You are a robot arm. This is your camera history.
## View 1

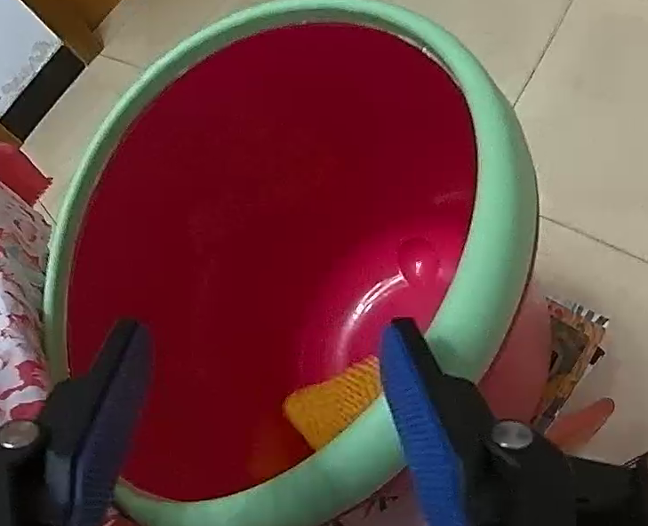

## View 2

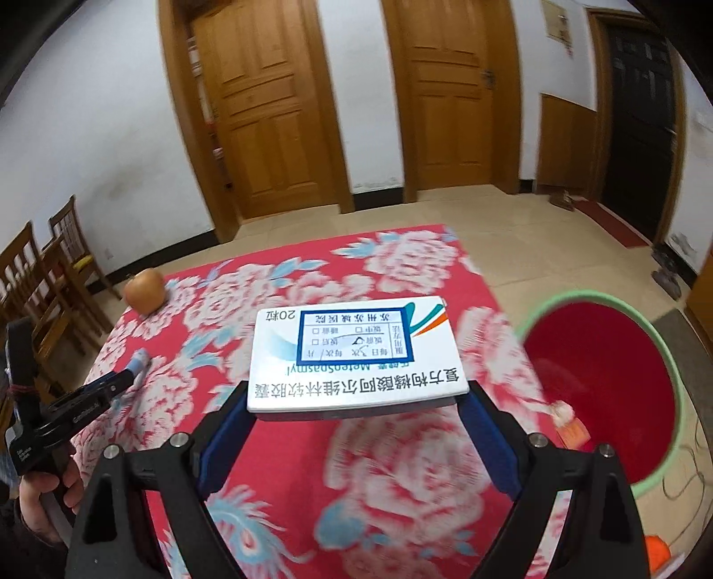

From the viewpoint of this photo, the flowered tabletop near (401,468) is 15.7 centimetres away.
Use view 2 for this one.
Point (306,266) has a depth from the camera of 34.3 centimetres.
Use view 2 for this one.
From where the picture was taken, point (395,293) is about 28.3 centimetres away.
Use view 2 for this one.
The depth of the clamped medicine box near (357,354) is 10.8 centimetres.
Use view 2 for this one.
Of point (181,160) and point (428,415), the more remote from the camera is point (181,160).
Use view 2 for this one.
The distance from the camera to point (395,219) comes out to 162.0 centimetres.
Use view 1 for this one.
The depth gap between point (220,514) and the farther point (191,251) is 19.5 centimetres.
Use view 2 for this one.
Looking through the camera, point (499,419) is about 7.9 centimetres away.
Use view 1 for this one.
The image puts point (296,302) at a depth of 42.4 centimetres.
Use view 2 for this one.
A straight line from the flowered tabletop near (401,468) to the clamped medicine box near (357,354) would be 10.3 centimetres long.
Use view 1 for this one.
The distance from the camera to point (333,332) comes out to 42.3 centimetres.
